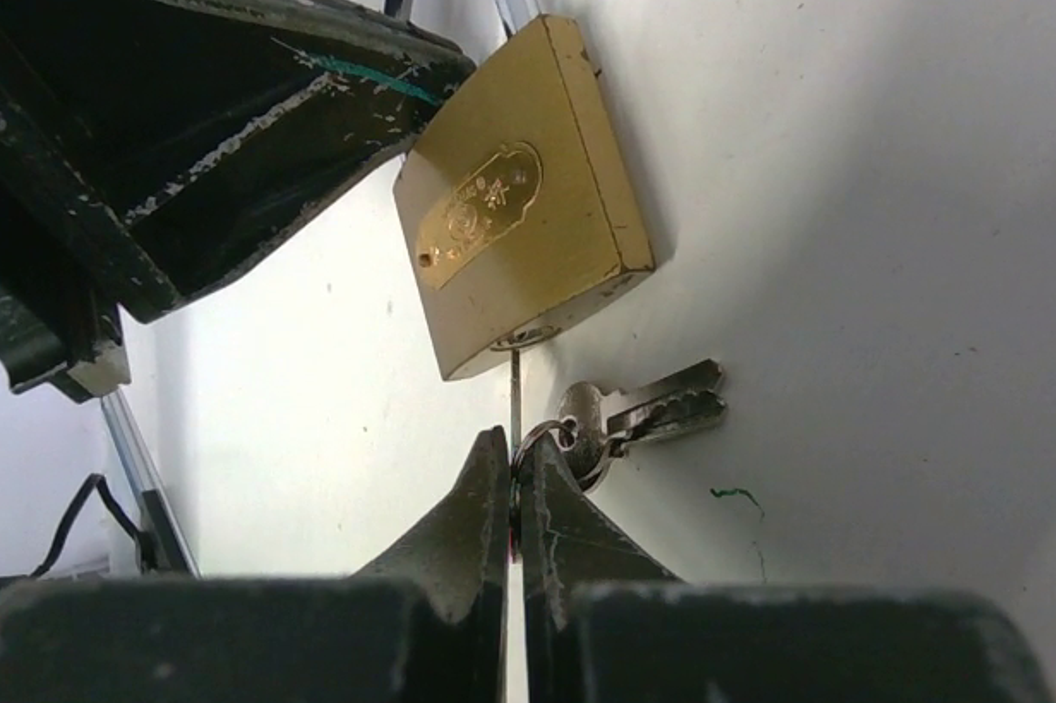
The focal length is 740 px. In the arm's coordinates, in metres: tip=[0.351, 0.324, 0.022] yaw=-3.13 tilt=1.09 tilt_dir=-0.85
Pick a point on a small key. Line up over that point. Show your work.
Small key: pixel (612, 419)
Going straight down, the gripper lands at: (573, 432)
Offset right in the picture ≈ 0.016 m
Offset up in the picture ≈ 0.007 m
Picture right, in the arm's axes = (cos(yaw), sin(yaw)) = (cos(-3.13), sin(-3.13)) = (-1.000, -0.012)
Picture up, in the arm's axes = (-sin(yaw), cos(yaw)) = (0.012, -1.000)
Move = offset right · picture right + offset up · picture up = 0.016 · (-1.000, -0.012) + 0.007 · (0.012, -1.000) = (-0.016, -0.007) m
New position = tip + move = (0.351, 0.324) + (-0.016, -0.007) = (0.335, 0.317) m
Length of the move = √((-0.016)² + (-0.007)²) = 0.017 m
Lined up before the move (within 0.02 m)? 0.017 < 0.02, so yes
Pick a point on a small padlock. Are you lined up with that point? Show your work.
Small padlock: pixel (511, 187)
Going straight down, the gripper lands at: (573, 432)
Offset right in the picture ≈ 0.002 m
Offset up in the picture ≈ 0.050 m
Picture right, in the arm's axes = (cos(yaw), sin(yaw)) = (cos(-3.13), sin(-3.13)) = (-1.000, -0.012)
Picture up, in the arm's axes = (-sin(yaw), cos(yaw)) = (0.012, -1.000)
Move = offset right · picture right + offset up · picture up = 0.002 · (-1.000, -0.012) + 0.050 · (0.012, -1.000) = (-0.001, -0.050) m
New position = tip + move = (0.351, 0.324) + (-0.001, -0.050) = (0.350, 0.274) m
Length of the move = √((-0.001)² + (-0.050)²) = 0.050 m
Lined up (within 0.02 m)? 0.050 ≥ 0.02, so no
